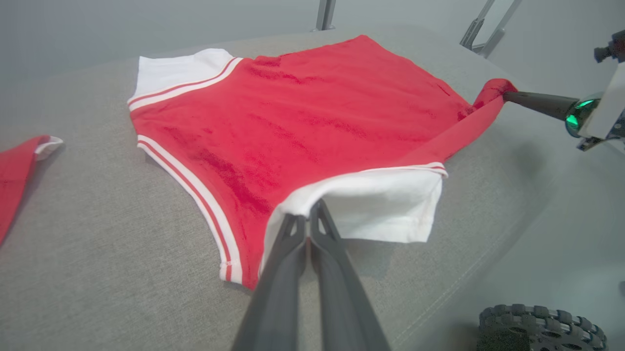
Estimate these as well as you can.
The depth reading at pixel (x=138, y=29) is 51.9 cm.
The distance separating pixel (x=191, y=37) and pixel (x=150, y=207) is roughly 58.4 cm.
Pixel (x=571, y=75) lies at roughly 93.7 cm from the camera.
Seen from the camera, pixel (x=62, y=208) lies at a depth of 18.3 cm.
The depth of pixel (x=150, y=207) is 19.6 cm.
